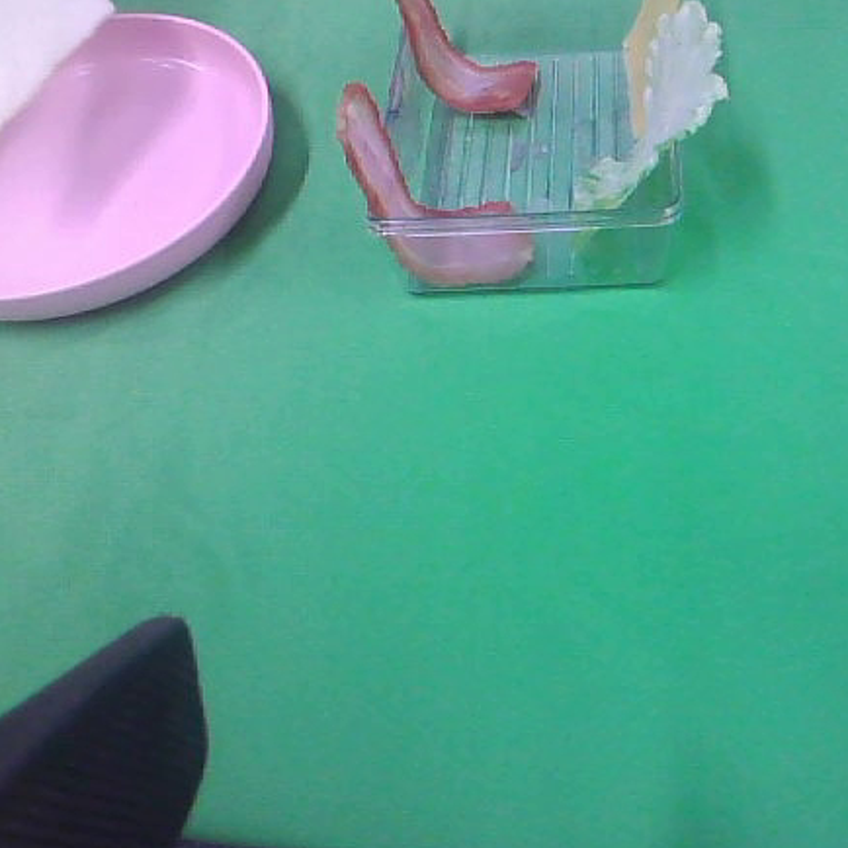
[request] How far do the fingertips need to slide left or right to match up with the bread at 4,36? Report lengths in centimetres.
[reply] 23.7 centimetres left
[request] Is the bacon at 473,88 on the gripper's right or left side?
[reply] Left
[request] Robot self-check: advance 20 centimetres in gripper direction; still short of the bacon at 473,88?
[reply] Yes
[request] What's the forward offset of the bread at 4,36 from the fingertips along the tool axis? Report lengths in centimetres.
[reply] Roughly 36.9 centimetres
